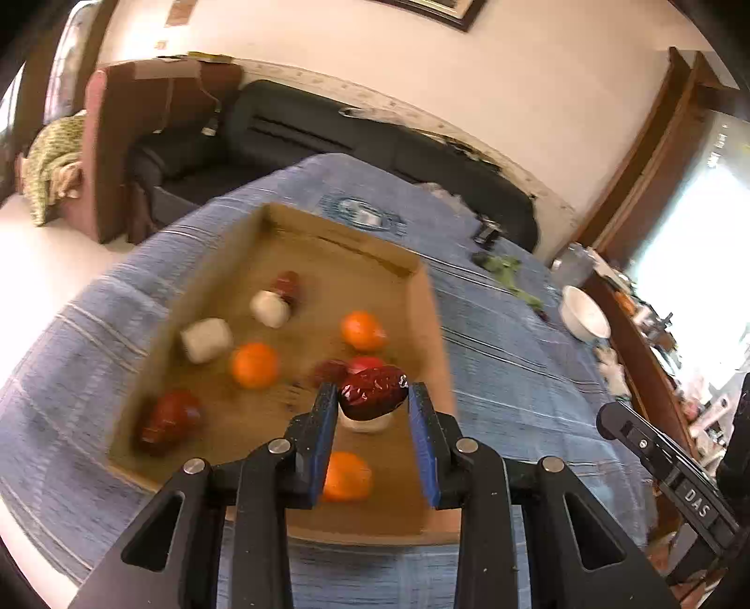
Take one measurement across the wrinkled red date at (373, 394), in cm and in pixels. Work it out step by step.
Real size ≈ 2.1 cm
Opposite edges: (366, 369), (380, 415)
Size in the image = √((380 - 366)² + (415 - 369)²) = 48 px
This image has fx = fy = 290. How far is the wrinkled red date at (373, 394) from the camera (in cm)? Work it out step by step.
Distance = focal length · real size / size in the image = 290 · 2.1 / 48 = 12.7 cm
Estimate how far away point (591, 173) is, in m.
1.247
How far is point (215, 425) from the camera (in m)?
0.152
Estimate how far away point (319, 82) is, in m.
1.225
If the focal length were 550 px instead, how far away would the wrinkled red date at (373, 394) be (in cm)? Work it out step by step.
Distance = focal length · real size / size in the image = 550 · 2.1 / 48 = 24.1 cm
